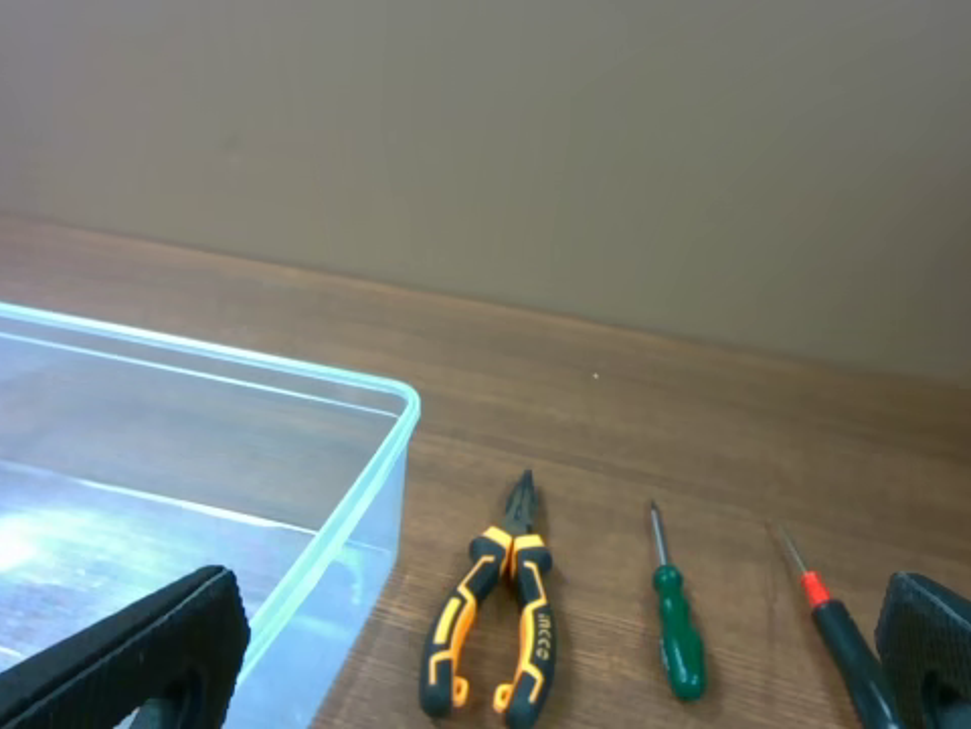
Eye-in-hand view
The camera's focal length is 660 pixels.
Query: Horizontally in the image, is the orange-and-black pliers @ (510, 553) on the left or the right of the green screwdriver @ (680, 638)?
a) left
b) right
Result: a
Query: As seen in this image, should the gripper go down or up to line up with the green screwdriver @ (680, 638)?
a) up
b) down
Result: b
